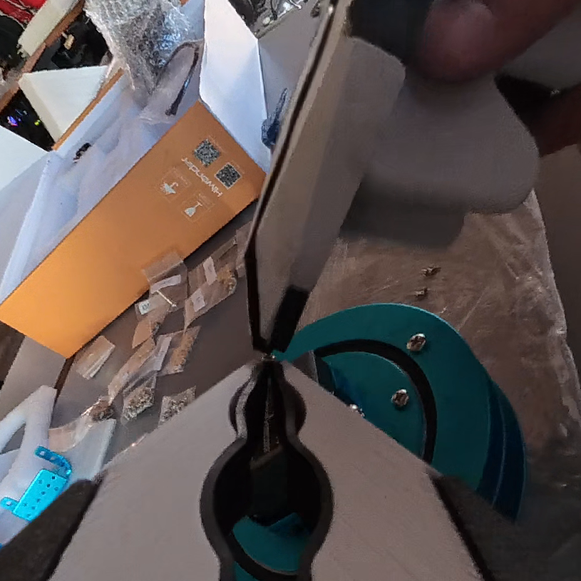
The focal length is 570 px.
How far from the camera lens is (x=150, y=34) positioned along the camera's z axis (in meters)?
0.646

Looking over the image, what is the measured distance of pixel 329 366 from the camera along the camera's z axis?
0.629ft

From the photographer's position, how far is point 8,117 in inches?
185.71

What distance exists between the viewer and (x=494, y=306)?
0.908 feet

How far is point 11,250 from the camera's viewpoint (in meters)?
0.632

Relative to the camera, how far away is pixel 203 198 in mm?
496

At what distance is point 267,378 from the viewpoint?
0.427 ft

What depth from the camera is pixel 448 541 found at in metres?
0.077
